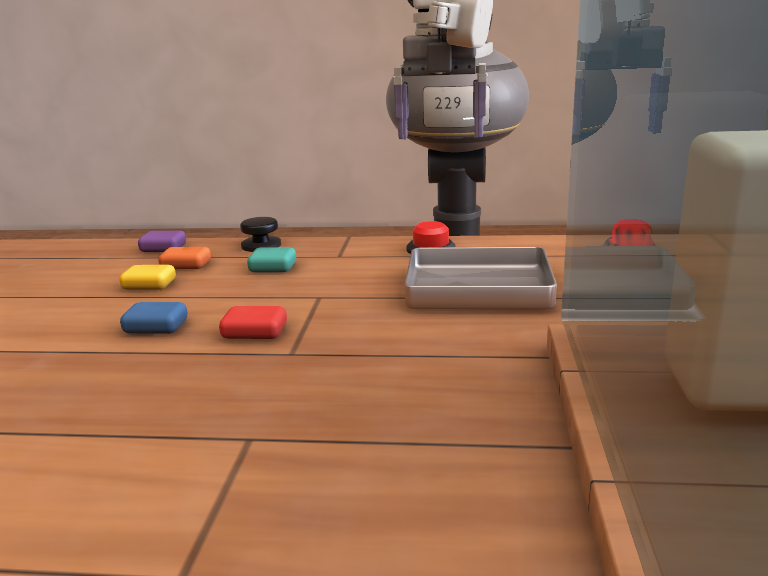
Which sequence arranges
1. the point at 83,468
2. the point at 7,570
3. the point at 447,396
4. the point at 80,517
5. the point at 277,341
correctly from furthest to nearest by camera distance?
the point at 277,341
the point at 447,396
the point at 83,468
the point at 80,517
the point at 7,570

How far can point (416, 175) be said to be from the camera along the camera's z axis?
13.485 feet

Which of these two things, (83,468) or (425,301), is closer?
(83,468)

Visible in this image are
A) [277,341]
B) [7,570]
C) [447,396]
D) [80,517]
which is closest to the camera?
[7,570]

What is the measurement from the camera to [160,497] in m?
0.466

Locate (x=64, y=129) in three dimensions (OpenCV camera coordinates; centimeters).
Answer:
(-196.6, -97.5, 422.9)

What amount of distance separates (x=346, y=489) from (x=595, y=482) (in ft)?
0.532

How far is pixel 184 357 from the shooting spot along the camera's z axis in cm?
65.8

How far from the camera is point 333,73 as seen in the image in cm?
393.9

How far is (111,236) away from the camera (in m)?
4.298

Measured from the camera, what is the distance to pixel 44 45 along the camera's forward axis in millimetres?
4049

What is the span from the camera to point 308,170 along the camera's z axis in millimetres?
4167

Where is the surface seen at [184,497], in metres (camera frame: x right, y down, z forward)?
(-0.135, 0.142, 0.465)

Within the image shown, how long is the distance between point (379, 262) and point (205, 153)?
3569 millimetres

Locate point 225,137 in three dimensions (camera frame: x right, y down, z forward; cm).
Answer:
(-95.6, -90.7, 414.4)

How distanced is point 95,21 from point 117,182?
0.944m

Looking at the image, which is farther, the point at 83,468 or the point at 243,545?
the point at 83,468

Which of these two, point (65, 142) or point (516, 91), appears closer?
point (516, 91)

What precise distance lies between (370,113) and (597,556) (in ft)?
12.445

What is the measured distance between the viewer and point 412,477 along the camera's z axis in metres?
0.474

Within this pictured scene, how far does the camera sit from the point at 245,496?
463mm

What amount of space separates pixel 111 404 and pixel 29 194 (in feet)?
14.442

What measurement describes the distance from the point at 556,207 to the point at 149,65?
2.541m
